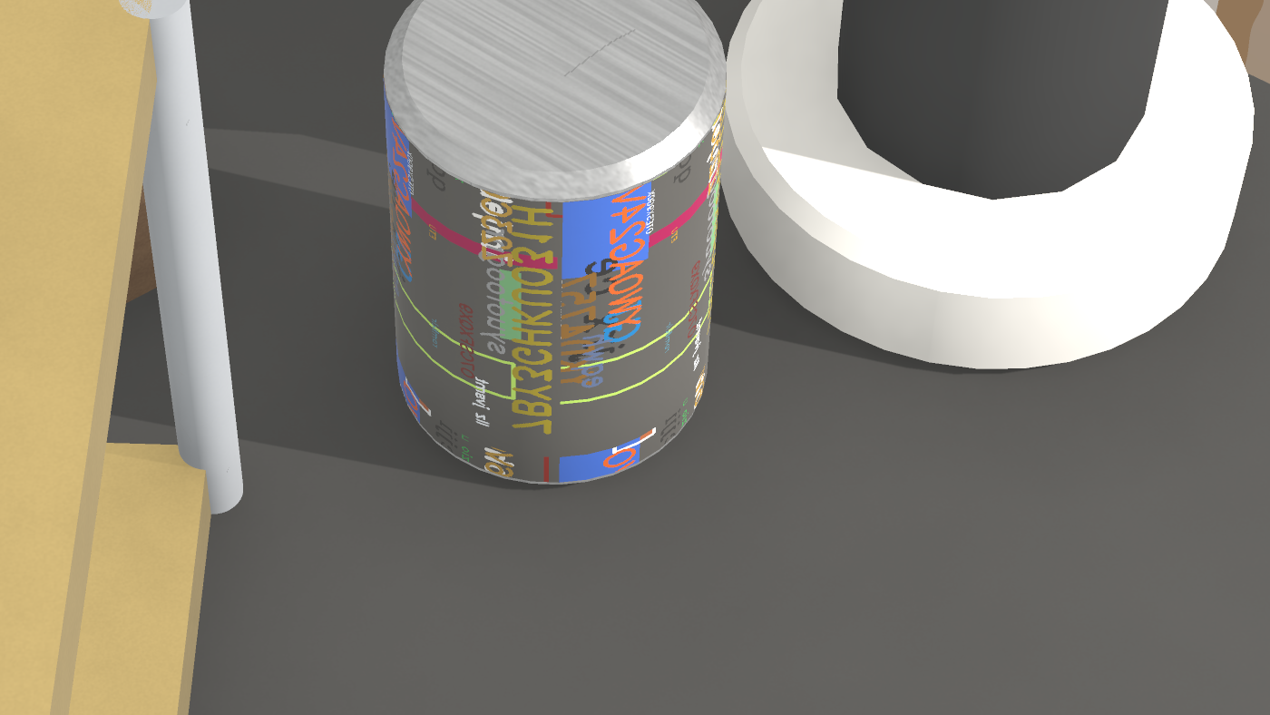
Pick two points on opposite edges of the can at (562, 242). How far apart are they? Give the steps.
Physical size ≈ 7.2 cm
Opposite edges: (391, 242), (715, 242)
Apparent size = 715 - 391 = 324 px
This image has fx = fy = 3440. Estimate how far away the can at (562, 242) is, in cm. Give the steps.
Depth = focal length · physical size / apparent size = 3440 · 7.2 / 324 = 76.4 cm
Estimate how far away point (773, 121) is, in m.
0.829
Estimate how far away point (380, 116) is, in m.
0.874
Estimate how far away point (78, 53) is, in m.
0.660
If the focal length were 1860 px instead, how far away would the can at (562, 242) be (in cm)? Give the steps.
Depth = focal length · physical size / apparent size = 1860 · 7.2 / 324 = 41.3 cm
